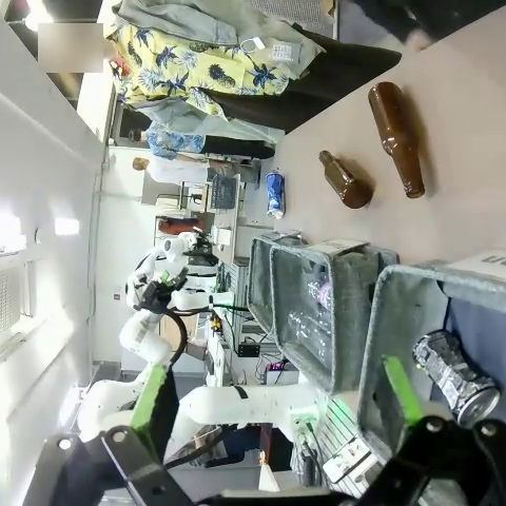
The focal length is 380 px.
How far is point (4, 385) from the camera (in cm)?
245.6
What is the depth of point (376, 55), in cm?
105.0
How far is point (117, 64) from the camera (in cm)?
109.9
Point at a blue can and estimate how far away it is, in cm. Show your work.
Pixel: (274, 178)
Edge pixels: (275, 172), (275, 217)
Size in the image = 217 - 172 = 45 px
Physical size: about 13.6 cm
Depth = focal length * physical size / size in the image = 380 * 13.6 / 45 = 114.8 cm
